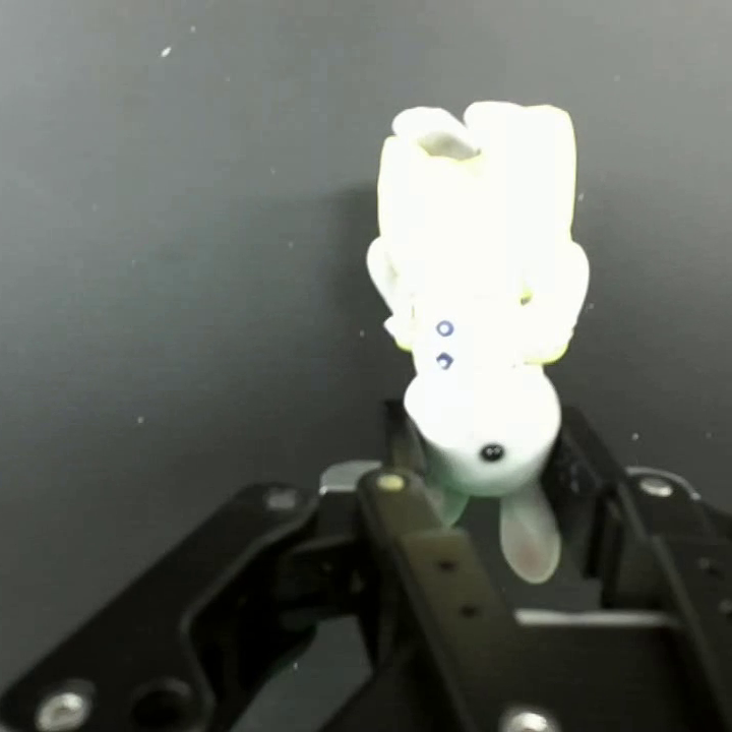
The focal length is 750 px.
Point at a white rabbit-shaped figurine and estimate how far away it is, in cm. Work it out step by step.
Location: (477, 262)
Edges: (386, 328), (566, 347)
Size in pixels = √((566 − 386)² + (347 − 328)²) = 181 px
Physical size ≈ 3.7 cm
Distance from the camera = focal length × physical size ÷ size in pixels = 750 × 3.7 ÷ 181 = 15.3 cm
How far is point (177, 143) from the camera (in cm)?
18.6
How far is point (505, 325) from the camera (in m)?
0.146
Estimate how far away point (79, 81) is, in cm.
18.2
